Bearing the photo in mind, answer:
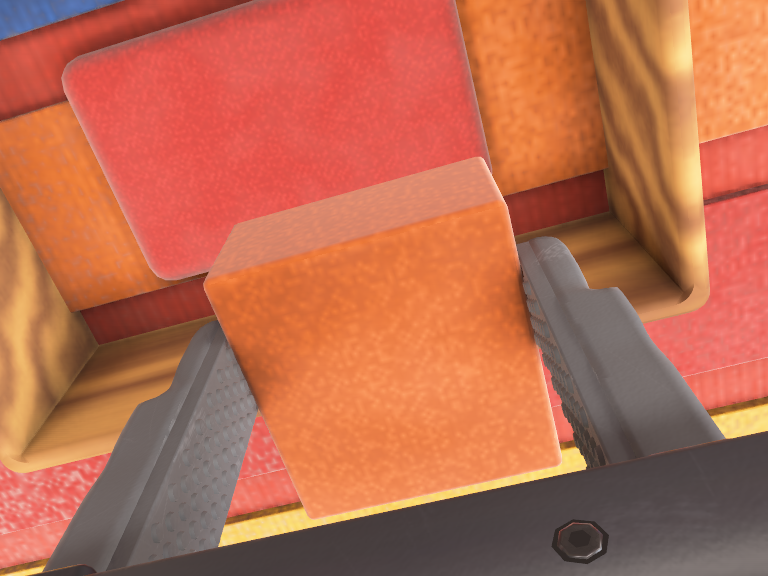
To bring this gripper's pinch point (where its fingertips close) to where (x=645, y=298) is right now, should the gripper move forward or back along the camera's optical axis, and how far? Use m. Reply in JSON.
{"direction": "forward", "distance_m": 0.172}

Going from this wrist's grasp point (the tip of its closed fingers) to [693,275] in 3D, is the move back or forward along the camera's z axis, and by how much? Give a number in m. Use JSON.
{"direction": "forward", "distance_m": 0.159}

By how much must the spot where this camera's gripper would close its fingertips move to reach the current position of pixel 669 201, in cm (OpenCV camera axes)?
(13.3, -4.7, 15.5)

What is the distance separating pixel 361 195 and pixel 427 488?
2.85 inches

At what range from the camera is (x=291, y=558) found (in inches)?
2.59

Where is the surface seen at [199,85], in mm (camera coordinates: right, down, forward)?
(-99, -109, 360)

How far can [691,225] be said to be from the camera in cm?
30.4

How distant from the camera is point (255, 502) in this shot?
1.736 ft

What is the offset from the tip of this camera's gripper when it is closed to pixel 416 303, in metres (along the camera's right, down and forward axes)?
(0.007, -0.004, -0.016)

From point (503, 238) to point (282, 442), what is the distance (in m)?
0.070

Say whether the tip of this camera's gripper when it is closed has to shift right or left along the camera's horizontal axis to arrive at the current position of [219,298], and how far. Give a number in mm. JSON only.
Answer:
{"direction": "left", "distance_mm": 34}

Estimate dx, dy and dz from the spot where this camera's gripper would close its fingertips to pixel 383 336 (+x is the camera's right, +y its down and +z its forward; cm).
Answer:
(0.0, 0.4, -1.2)

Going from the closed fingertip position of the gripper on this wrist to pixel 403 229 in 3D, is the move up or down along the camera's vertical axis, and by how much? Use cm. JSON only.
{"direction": "up", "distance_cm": 1.8}

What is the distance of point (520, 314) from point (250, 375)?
2.37 inches

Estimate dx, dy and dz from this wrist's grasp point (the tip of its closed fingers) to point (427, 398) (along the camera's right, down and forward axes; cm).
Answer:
(1.0, 1.8, -0.5)

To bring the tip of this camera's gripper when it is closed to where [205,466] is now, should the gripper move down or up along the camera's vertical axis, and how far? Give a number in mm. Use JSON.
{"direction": "down", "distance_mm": 25}

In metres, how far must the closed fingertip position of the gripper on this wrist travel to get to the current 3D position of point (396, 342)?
0.013

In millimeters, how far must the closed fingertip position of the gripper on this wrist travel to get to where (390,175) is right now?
238

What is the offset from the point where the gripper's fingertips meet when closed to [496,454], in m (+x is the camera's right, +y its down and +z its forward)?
(0.027, 0.032, 0.002)

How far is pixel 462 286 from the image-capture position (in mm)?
138
